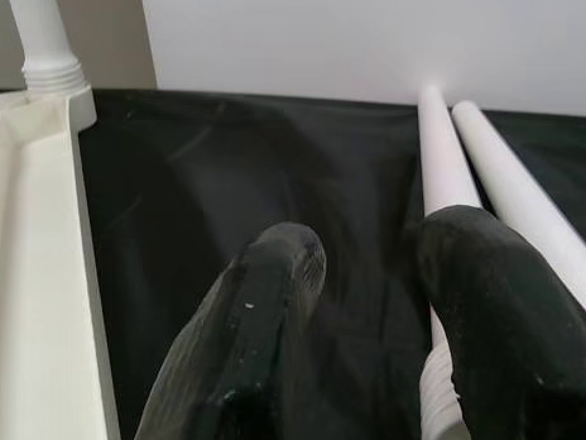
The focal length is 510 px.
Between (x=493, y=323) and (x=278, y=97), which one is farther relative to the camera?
(x=278, y=97)

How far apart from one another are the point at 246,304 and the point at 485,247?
3.6 centimetres

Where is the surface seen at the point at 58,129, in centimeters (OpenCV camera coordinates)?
(-19.9, -7.7, 44.1)

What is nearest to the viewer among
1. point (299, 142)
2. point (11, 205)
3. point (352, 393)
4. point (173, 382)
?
point (173, 382)

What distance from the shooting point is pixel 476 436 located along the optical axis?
0.073 metres

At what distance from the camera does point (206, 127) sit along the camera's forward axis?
1.701 ft

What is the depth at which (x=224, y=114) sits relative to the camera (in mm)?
524

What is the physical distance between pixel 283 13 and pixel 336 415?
1.255 feet

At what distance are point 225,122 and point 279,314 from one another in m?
0.472

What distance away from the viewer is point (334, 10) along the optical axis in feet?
1.543

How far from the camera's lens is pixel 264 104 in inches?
20.55

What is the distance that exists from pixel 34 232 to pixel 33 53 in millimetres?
181

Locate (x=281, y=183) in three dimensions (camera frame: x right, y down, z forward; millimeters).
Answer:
(-9, -29, 408)

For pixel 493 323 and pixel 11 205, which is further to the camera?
pixel 11 205

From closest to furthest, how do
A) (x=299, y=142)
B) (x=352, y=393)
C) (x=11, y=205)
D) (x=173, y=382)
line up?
(x=173, y=382), (x=352, y=393), (x=11, y=205), (x=299, y=142)

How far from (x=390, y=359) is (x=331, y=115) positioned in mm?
328

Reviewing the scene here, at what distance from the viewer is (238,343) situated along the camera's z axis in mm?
64

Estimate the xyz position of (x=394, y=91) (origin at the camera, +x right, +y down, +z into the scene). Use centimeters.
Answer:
(10.2, -12.8, 50.0)

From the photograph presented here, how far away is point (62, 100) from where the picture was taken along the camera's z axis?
442 millimetres

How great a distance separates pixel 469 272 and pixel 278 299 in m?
0.028

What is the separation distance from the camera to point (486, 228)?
8.1cm

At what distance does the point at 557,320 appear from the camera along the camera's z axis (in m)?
0.062

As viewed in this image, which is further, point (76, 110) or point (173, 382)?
point (76, 110)
